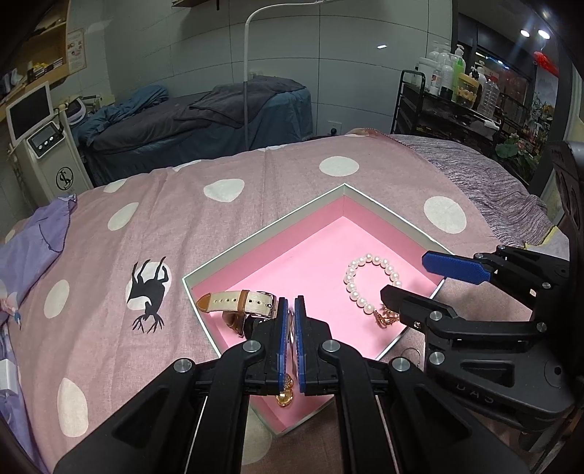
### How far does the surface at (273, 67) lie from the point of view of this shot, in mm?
The camera is 1030mm from the surface at (273, 67).

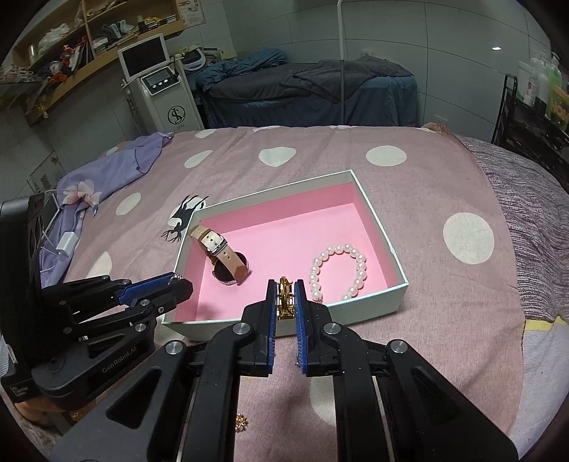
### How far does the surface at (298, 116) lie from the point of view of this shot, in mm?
The camera is 886mm from the surface at (298, 116).

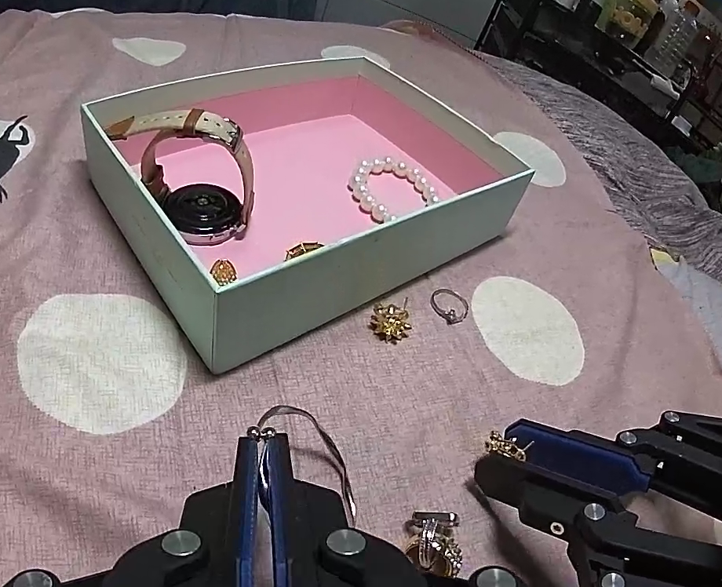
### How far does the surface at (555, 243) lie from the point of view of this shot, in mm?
The camera is 300mm from the surface at (555, 243).

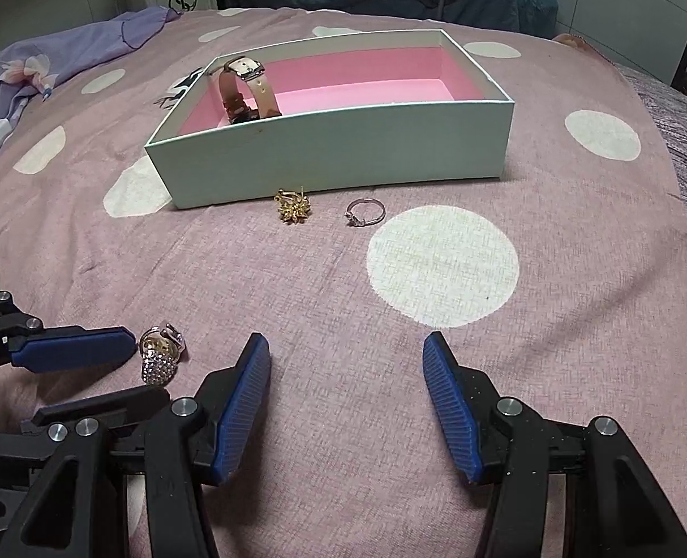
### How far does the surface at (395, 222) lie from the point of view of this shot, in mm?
The camera is 168mm from the surface at (395, 222).

